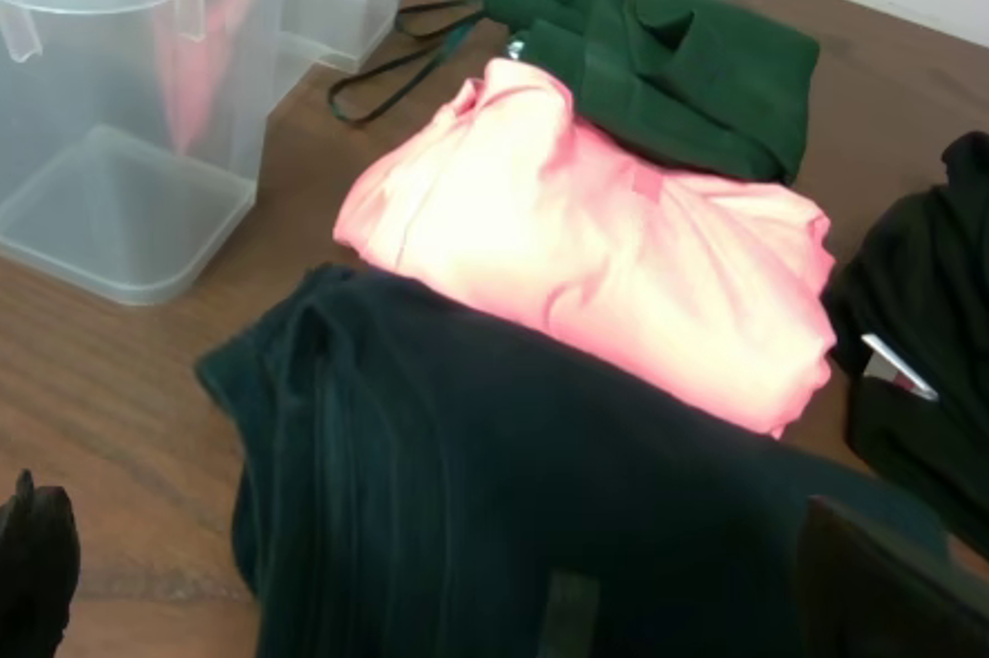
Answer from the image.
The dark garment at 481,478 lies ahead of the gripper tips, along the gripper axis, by 72 millimeters.
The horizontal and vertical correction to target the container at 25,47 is 99 millimeters left and 52 millimeters up.
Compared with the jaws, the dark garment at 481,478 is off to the right.
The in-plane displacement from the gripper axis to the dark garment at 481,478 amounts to 11 millimeters right and 47 millimeters down.
